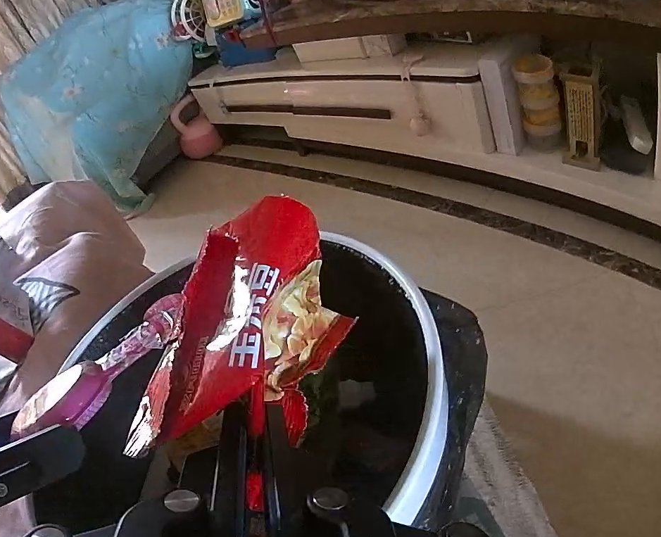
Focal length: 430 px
Relative to the camera, the crumpled red snack bag @ 245,324 sits at a depth of 0.096 m.
Taking depth into account, the crumpled red snack bag @ 245,324 and point 248,54 are 1.417 m apart.
Of point 229,55 and point 67,517, the one in front from the camera's view is point 67,517.
